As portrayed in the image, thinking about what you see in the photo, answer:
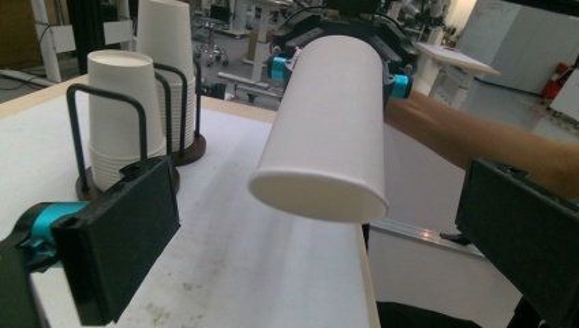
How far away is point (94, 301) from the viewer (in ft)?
0.196

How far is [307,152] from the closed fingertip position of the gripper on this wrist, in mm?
20

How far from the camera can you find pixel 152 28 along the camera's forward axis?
1.093ft

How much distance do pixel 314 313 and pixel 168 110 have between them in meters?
0.261

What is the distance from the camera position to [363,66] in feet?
0.564

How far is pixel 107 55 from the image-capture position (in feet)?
0.912

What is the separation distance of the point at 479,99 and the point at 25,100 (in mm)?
4850

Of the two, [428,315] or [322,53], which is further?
[428,315]

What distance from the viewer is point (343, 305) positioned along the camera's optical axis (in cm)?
27.2

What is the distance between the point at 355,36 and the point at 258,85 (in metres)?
2.670

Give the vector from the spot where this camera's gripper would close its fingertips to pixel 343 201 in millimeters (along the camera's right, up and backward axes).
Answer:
(15, -10, -23)

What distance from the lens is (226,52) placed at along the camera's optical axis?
3.376 meters

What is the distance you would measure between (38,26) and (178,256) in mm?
2249

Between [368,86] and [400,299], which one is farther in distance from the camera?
[400,299]

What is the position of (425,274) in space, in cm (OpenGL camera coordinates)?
(54.5, -44.2, -118.6)

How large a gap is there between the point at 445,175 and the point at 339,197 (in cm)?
213.9

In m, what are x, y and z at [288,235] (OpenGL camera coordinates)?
(-0.001, -0.081, -0.335)

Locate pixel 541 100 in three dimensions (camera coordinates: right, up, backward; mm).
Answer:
(4204, 1061, -4911)

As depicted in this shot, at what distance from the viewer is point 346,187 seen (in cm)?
12.5

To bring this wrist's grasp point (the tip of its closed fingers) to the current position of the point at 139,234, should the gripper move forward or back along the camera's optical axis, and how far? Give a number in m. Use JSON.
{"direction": "back", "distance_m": 0.040}

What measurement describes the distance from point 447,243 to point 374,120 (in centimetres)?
143.9

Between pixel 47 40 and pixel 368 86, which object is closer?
pixel 368 86

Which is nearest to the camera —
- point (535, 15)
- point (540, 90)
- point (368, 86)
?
point (368, 86)

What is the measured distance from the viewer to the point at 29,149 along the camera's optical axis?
36.7 cm

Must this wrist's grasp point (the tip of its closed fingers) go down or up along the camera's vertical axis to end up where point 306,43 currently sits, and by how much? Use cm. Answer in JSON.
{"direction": "up", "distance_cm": 10.2}

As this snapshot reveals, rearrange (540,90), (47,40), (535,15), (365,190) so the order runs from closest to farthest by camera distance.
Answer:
(365,190) → (47,40) → (535,15) → (540,90)

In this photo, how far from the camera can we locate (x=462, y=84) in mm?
3059
